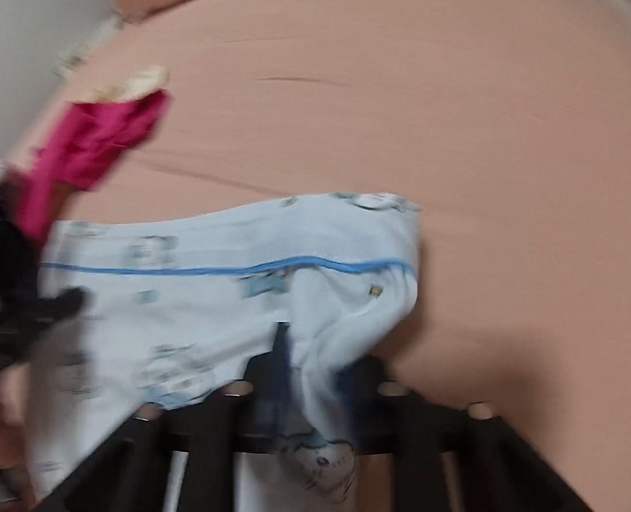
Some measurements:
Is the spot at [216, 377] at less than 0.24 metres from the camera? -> Yes.
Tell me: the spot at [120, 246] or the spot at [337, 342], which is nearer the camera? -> The spot at [337, 342].
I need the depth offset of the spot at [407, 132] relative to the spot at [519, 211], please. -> 0.031 metres.
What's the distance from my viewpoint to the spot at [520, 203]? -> 0.112 metres.
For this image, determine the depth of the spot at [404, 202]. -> 0.112 metres.
